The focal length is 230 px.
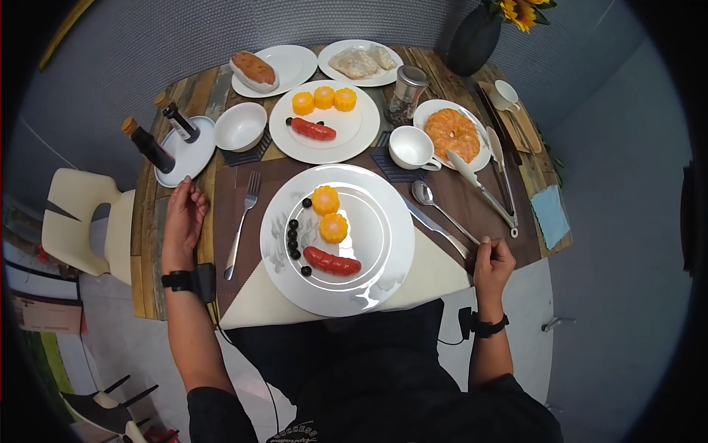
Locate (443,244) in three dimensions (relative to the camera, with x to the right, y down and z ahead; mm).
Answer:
(170, 47, 398)

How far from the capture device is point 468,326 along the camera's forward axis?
15.61 inches

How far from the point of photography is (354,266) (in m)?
0.349

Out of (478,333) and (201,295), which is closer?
(201,295)

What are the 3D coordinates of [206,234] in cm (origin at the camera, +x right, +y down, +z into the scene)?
(-27.3, 2.9, 36.5)

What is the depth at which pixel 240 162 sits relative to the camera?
16.06 inches

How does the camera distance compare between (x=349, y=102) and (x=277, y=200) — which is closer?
(x=277, y=200)

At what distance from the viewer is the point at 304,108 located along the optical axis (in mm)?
416

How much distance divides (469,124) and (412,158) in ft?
0.552

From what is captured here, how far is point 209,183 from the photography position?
1.286 ft

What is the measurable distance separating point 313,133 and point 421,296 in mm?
356

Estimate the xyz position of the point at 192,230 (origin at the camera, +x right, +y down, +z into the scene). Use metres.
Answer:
(-0.285, 0.021, 0.336)

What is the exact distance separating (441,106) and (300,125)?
33.3cm

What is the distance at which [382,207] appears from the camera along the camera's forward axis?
0.388 m

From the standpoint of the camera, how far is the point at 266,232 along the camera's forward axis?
364 mm

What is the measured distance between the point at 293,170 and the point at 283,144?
0.197ft

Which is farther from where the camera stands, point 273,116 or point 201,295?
point 273,116

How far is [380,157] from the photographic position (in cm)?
43.1

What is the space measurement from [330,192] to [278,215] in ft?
0.319

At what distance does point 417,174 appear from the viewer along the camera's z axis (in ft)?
1.399

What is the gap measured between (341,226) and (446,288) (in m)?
0.221
